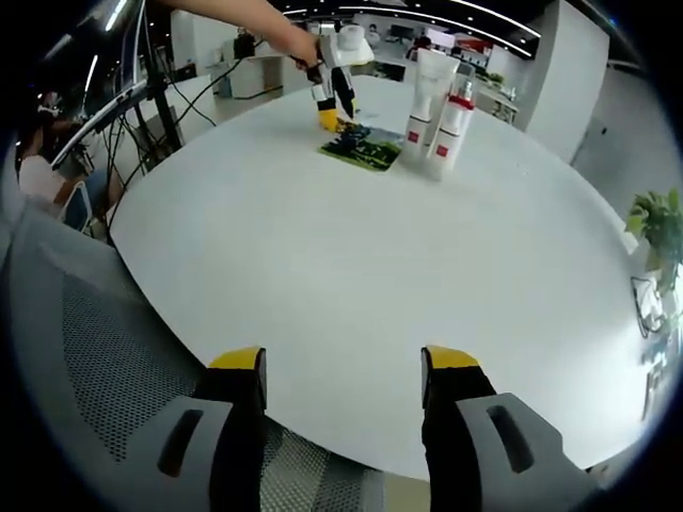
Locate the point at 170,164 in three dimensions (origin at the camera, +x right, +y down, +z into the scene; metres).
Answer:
(-0.341, -0.171, 0.323)

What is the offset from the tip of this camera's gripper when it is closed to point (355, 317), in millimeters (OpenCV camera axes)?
(-1, -1, 54)

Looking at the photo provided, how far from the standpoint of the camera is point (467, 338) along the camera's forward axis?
17.0 centimetres

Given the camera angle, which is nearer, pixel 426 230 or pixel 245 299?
pixel 245 299

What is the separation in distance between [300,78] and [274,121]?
100.03 inches

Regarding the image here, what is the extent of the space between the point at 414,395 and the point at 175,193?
1.290ft

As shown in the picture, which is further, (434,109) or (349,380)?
(434,109)

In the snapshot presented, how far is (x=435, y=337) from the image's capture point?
17.2 cm

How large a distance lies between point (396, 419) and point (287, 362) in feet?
0.312

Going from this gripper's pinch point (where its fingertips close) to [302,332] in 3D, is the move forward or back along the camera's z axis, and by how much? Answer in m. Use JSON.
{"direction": "forward", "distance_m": 0.043}

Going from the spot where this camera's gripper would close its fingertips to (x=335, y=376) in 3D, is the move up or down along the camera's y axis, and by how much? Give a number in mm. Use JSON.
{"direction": "down", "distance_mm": 39}

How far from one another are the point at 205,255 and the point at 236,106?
11.041 feet

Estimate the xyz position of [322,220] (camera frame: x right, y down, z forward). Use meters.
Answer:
(-0.023, -0.034, 0.244)

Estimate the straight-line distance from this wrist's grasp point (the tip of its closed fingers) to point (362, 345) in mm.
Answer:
44

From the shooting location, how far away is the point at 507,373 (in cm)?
14.6

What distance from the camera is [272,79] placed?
2645mm

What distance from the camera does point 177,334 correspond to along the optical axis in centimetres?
15.5

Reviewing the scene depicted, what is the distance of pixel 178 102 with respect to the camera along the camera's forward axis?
1.103m

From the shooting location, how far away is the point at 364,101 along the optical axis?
0.527 meters

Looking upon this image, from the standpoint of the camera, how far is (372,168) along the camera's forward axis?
12.21 inches

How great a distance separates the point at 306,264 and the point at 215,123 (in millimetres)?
2101

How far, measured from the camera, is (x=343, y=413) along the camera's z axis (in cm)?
13.4

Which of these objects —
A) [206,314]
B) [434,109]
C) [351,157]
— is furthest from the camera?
[351,157]

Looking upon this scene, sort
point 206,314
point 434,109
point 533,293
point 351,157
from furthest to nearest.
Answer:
point 351,157 → point 434,109 → point 533,293 → point 206,314

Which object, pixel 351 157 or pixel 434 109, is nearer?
pixel 434 109

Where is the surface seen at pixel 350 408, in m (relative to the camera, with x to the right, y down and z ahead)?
(0.005, 0.115, 0.137)

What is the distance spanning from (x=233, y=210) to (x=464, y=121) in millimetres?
330
